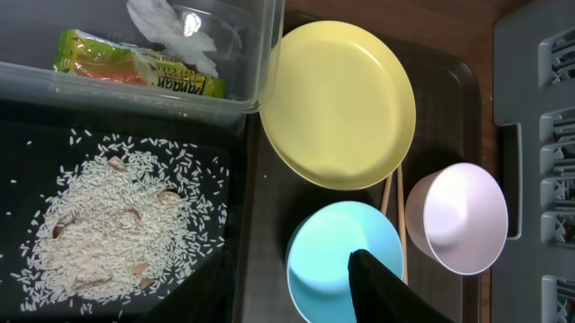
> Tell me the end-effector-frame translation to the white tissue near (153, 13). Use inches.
left by 4.9, up by 3.1, forward by 8.8
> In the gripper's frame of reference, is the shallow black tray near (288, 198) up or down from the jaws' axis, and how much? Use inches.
down by 3.8
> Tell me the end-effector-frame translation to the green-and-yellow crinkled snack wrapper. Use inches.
left by 6.4, up by 1.7, forward by 7.3
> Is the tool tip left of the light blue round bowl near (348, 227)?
yes
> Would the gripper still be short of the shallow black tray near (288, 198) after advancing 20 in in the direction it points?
no
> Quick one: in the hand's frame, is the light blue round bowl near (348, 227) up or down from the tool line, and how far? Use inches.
down by 5.2
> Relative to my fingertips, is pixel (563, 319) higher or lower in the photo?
lower
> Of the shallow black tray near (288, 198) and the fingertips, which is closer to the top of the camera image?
the shallow black tray near (288, 198)
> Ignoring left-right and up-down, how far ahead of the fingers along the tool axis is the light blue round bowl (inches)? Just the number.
7.2
